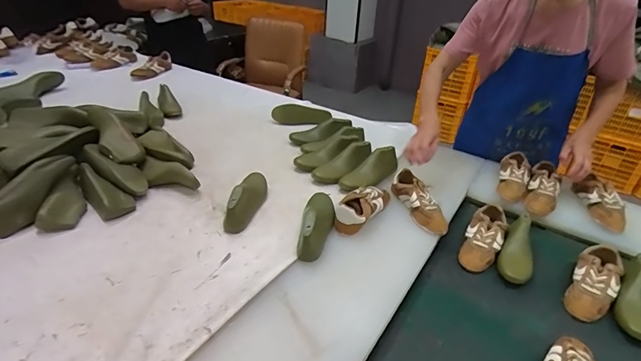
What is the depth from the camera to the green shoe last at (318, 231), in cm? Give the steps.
Opposite edges: (324, 192), (307, 261)
True size across the view ≈ 16.8 cm
Apparent size = √((324 − 307)² + (261 − 192)²) = 71 px
Focal length ≈ 370 px
Depth = focal length × true size ÷ apparent size = 370 × 16.8 ÷ 71 = 87.5 cm
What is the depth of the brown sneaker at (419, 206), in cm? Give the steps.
Opposite edges: (397, 172), (445, 233)
True size across the view ≈ 20.7 cm
Apparent size = √((445 − 397)² + (233 − 172)²) = 78 px
Depth = focal length × true size ÷ apparent size = 370 × 20.7 ÷ 78 = 98.2 cm
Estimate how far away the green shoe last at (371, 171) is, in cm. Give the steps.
Opposite edges: (342, 190), (394, 147)
True size across the view ≈ 20.0 cm
Apparent size = √((394 − 342)² + (190 − 147)²) = 67 px
Depth = focal length × true size ÷ apparent size = 370 × 20.0 ÷ 67 = 110.4 cm
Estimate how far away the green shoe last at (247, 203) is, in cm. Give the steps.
Opposite edges: (263, 175), (223, 230)
True size across the view ≈ 17.4 cm
Apparent size = √((263 − 223)² + (230 − 175)²) = 68 px
Depth = focal length × true size ÷ apparent size = 370 × 17.4 ÷ 68 = 94.7 cm
